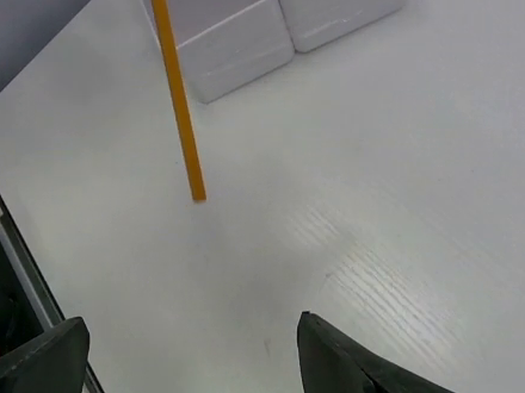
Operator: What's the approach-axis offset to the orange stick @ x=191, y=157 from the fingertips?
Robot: 244 millimetres along the approach axis.
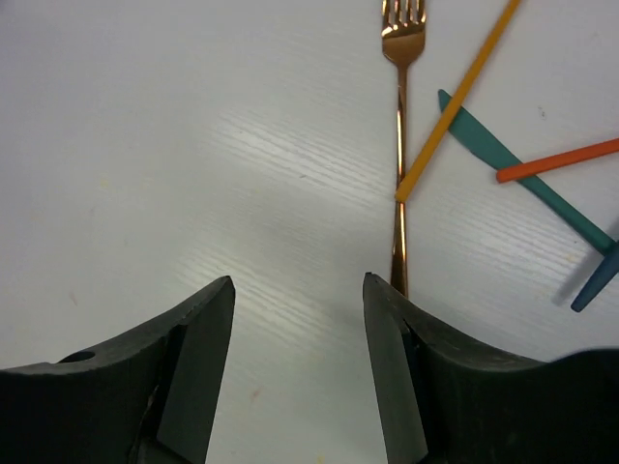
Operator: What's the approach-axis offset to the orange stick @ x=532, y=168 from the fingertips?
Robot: 67 millimetres along the approach axis.
